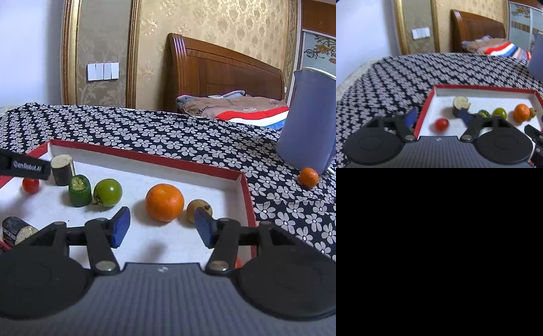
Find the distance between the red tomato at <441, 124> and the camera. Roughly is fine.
16 centimetres.
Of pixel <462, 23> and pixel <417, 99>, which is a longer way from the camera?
Pixel <462, 23>.
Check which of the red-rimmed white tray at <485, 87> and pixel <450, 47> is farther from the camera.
Pixel <450, 47>.
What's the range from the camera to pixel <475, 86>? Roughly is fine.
22 centimetres.
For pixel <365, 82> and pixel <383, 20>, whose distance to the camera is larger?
Pixel <383, 20>.
